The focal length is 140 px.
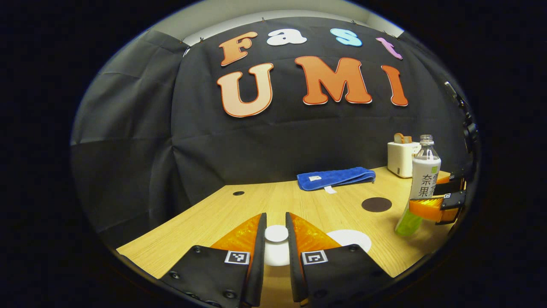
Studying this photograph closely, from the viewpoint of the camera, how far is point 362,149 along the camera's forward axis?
23.28 inches

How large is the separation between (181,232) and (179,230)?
0.034ft

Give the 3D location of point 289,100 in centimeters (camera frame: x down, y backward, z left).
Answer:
(-30.0, -60.2, -7.8)

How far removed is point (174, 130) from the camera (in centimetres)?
63.7

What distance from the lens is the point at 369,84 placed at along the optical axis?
479 millimetres

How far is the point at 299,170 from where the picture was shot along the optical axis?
0.691m

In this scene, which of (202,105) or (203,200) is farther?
(202,105)

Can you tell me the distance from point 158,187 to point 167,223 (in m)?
0.312

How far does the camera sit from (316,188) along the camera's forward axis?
0.549 m

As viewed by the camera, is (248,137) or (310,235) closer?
(310,235)

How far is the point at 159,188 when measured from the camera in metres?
0.484

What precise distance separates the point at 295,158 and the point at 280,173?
0.122 m

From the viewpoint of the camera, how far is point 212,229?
0.299 metres

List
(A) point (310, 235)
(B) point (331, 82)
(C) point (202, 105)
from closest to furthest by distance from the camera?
(A) point (310, 235) < (B) point (331, 82) < (C) point (202, 105)

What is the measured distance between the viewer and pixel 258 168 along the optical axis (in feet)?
2.387

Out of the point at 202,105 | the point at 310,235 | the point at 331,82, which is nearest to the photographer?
the point at 310,235

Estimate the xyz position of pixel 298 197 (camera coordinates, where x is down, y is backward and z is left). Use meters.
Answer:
(0.187, -0.504, -0.097)

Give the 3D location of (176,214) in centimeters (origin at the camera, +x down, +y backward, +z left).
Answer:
(36.8, -54.8, 53.4)

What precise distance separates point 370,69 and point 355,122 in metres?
0.386

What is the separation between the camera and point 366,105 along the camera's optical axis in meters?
0.520

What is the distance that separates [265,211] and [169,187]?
55.1 cm

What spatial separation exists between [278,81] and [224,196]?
2.250ft
